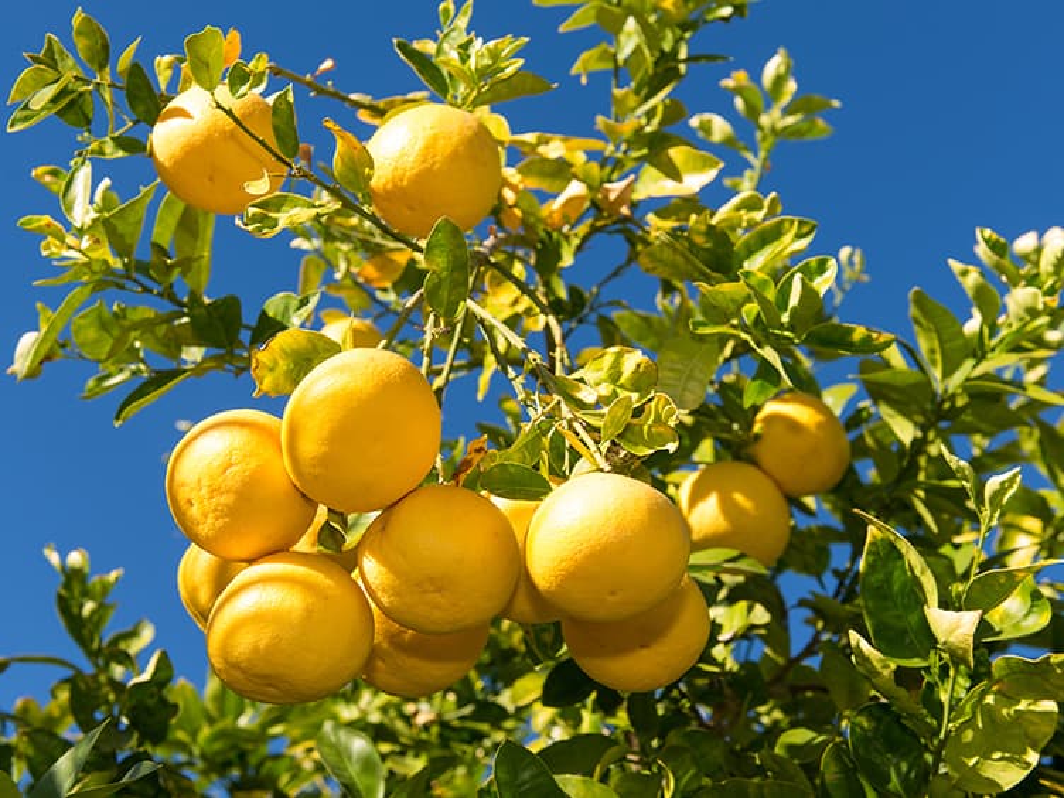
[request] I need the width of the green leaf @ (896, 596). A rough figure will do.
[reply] It measures about 5 centimetres.
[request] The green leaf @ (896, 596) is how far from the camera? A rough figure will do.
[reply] About 102 centimetres.
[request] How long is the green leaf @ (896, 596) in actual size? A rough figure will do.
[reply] Probably 9 centimetres.
